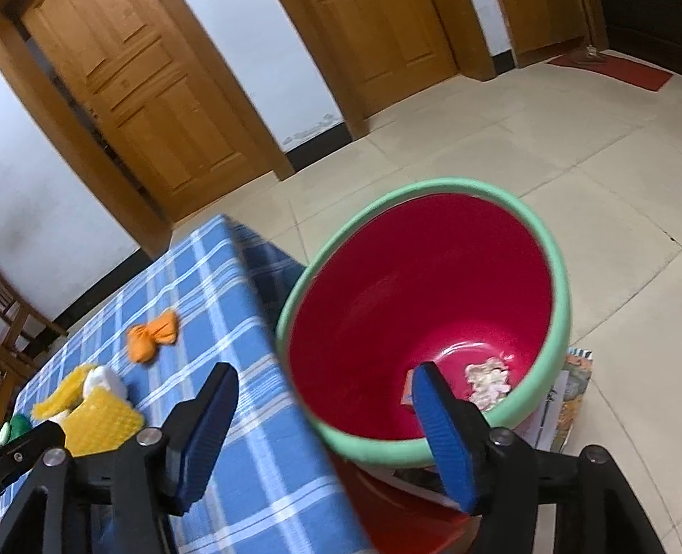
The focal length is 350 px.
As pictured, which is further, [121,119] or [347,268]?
[121,119]

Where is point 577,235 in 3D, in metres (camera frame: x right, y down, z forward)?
(0.670, -0.117, 0.823)

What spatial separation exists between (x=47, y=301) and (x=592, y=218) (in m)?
2.916

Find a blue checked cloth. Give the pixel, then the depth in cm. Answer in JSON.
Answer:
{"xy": [231, 294], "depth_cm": 31.7}

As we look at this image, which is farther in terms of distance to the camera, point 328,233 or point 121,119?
point 121,119

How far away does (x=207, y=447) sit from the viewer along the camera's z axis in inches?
3.17

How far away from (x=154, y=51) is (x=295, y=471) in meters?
1.997

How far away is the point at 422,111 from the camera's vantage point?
5.572 feet

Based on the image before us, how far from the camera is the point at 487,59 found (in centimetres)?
162.0

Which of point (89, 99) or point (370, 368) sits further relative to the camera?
point (89, 99)

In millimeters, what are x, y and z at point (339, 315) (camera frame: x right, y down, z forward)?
(-2, 41, 372)

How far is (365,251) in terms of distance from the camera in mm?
363

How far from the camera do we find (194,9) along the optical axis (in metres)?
1.129

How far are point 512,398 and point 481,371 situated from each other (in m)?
0.242

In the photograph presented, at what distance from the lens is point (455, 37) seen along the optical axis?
166.7 centimetres

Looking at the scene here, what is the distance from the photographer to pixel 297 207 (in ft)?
5.050

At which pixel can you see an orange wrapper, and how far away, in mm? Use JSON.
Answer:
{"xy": [153, 337], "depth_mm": 309}

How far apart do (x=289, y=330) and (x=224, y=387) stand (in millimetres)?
212

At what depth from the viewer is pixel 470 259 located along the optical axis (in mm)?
355

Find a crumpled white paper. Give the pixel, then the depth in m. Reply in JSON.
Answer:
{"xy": [488, 378], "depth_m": 0.393}
